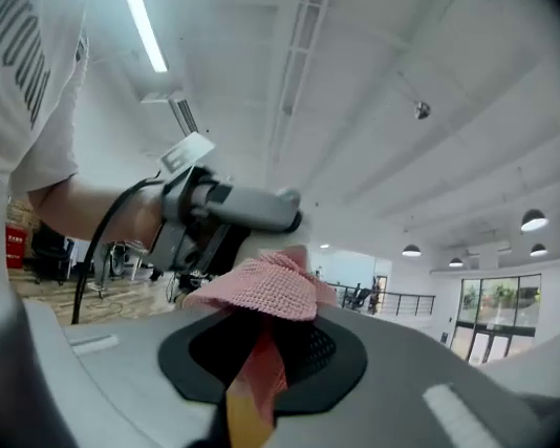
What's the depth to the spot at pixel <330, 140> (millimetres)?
approximately 2664 millimetres
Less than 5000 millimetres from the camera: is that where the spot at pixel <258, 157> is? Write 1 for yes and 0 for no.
1
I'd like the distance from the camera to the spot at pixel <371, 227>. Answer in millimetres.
approximately 4832 millimetres
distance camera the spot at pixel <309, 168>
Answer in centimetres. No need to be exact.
approximately 358 centimetres
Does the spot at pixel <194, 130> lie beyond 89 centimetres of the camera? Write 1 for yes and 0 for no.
1
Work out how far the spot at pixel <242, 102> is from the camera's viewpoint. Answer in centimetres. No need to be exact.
approximately 208 centimetres
